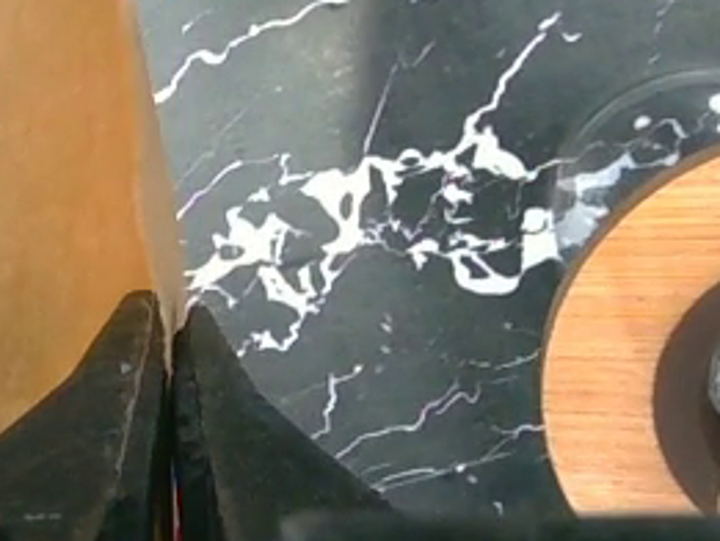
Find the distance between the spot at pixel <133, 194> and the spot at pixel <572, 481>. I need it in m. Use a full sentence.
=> Taking depth into account, the spot at pixel <133, 194> and the spot at pixel <572, 481> are 0.12 metres apart.
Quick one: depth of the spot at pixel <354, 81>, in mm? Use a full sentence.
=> The camera sees the spot at pixel <354, 81> at a depth of 349 millimetres.
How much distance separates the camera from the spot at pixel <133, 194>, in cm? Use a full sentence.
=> The spot at pixel <133, 194> is at a depth of 14 centimetres.
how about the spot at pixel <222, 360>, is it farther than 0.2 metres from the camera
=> No.
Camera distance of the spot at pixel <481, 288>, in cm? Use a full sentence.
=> The depth of the spot at pixel <481, 288> is 36 centimetres.
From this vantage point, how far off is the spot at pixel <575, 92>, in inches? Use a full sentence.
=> The camera sees the spot at pixel <575, 92> at a depth of 14 inches.
